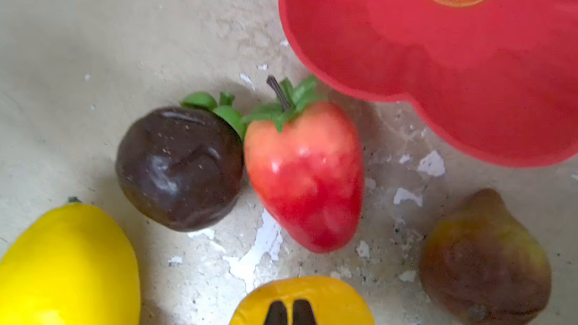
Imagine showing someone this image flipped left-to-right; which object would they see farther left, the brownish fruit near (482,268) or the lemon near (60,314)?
the brownish fruit
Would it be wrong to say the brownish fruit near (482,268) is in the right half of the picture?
no
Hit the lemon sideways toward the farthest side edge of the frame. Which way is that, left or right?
right
